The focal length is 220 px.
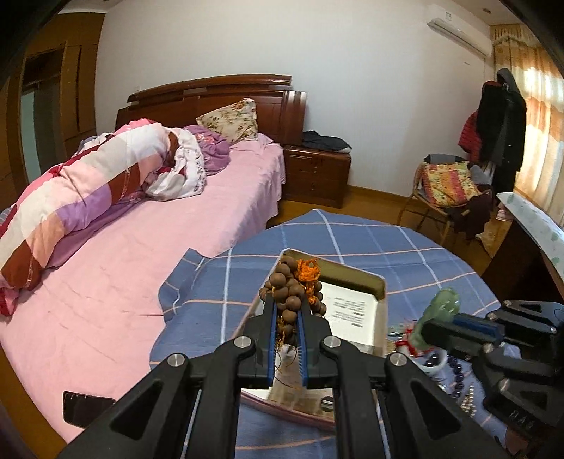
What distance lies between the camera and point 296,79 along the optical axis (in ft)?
4.907

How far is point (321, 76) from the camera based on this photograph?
1.455 meters

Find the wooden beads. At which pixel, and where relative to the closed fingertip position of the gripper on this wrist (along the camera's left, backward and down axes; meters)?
[287,293], offset (-0.002, 0.024, -0.010)

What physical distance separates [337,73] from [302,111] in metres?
0.542

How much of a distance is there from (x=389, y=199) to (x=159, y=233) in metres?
2.141

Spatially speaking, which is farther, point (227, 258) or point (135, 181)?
point (135, 181)

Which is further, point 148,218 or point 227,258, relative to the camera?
point 148,218

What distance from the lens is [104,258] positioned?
1.567 ft

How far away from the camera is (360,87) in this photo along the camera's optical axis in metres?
1.465

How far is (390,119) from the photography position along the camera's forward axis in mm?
1598

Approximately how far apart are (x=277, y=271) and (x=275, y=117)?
1747mm

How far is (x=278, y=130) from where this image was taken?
1582 millimetres

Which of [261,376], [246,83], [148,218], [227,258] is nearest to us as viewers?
[261,376]

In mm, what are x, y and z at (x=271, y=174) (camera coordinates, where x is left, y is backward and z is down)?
(72, -1221, -403)

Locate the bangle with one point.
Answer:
(440, 303)

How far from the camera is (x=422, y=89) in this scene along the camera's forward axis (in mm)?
1340

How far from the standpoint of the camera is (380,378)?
61 mm

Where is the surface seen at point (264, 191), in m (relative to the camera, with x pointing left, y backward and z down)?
(0.096, -1.056, -0.256)
